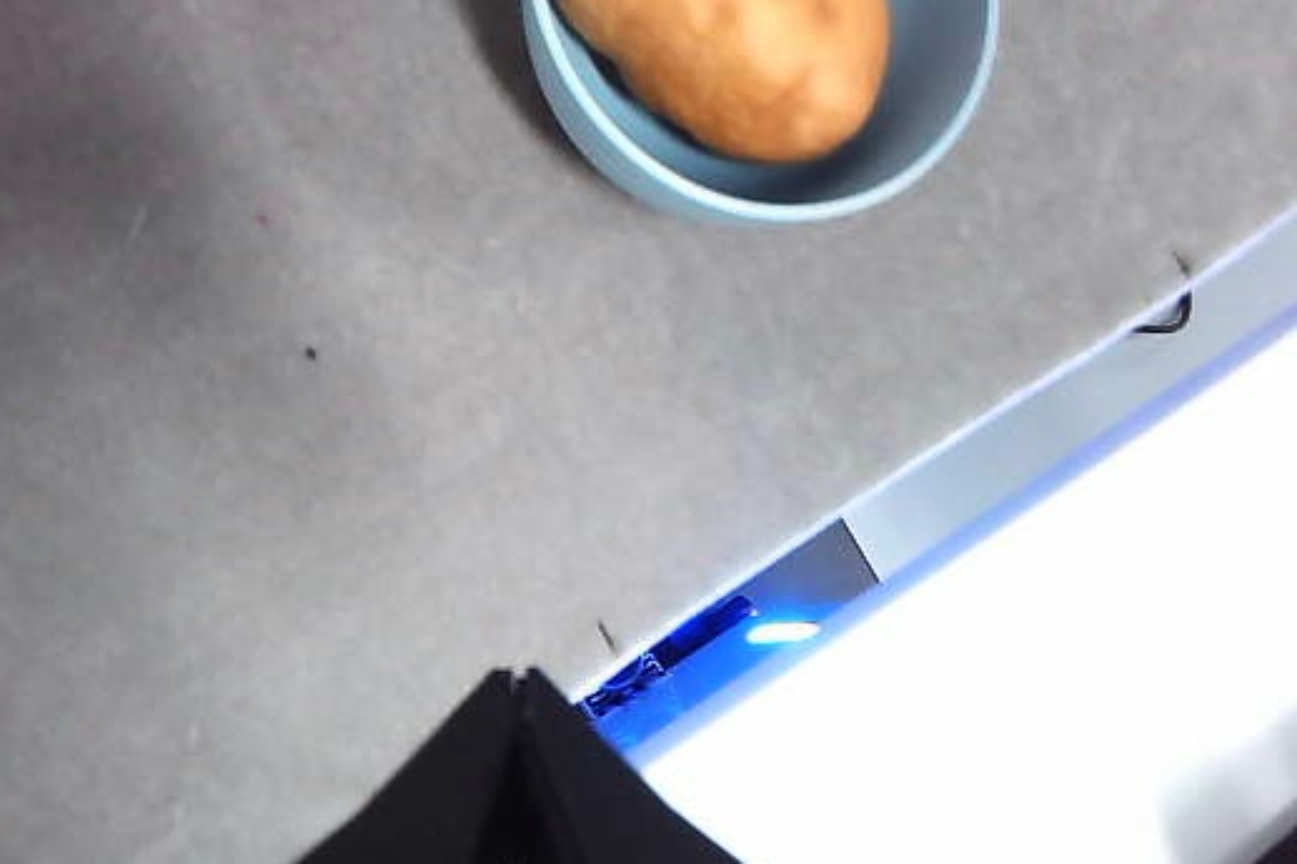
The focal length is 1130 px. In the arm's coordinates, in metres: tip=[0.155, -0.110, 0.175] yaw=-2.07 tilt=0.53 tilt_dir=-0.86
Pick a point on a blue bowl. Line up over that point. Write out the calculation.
Blue bowl: pixel (940, 86)
Where the gripper would land: (387, 682)
Offset right in the image ~ 0.133 m
Offset up in the image ~ 0.148 m
Image right, in the arm's axes = (cos(yaw), sin(yaw)) = (cos(-2.07), sin(-2.07)) = (-0.479, -0.878)
Image up, in the arm's axes = (-sin(yaw), cos(yaw)) = (0.878, -0.479)
Move = offset right * image right + offset up * image up = 0.133 * (-0.479, -0.878) + 0.148 * (0.878, -0.479) = (0.066, -0.188) m
New position = tip + move = (0.155, -0.110) + (0.066, -0.188) = (0.221, -0.298) m
Length of the move = sqrt(0.066**2 + (-0.188)**2) = 0.199 m
Lined up to begin with (within 0.02 m)? 0.199 >= 0.02, so no
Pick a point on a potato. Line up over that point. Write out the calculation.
Potato: pixel (719, 6)
Where the gripper would land: (387, 682)
Offset right in the image ~ 0.072 m
Offset up in the image ~ 0.159 m
Image right, in the arm's axes = (cos(yaw), sin(yaw)) = (cos(-2.07), sin(-2.07)) = (-0.479, -0.878)
Image up, in the arm's axes = (-sin(yaw), cos(yaw)) = (0.878, -0.479)
Move = offset right * image right + offset up * image up = 0.072 * (-0.479, -0.878) + 0.159 * (0.878, -0.479) = (0.105, -0.139) m
New position = tip + move = (0.155, -0.110) + (0.105, -0.139) = (0.260, -0.249) m
Length of the move = sqrt(0.105**2 + (-0.139)**2) = 0.174 m
Lined up to begin with (within 0.02 m)? 0.174 >= 0.02, so no
